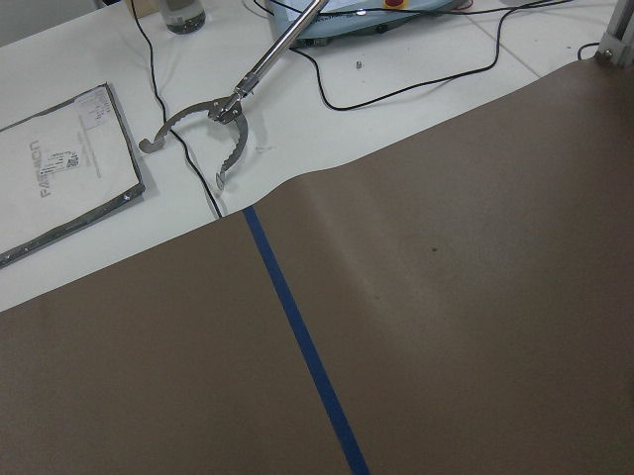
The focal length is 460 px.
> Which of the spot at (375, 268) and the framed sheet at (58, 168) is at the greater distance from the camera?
the framed sheet at (58, 168)
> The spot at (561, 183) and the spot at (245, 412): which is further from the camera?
the spot at (561, 183)
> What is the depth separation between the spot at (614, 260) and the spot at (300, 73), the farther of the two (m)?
0.338 m
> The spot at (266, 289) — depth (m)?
0.363 m
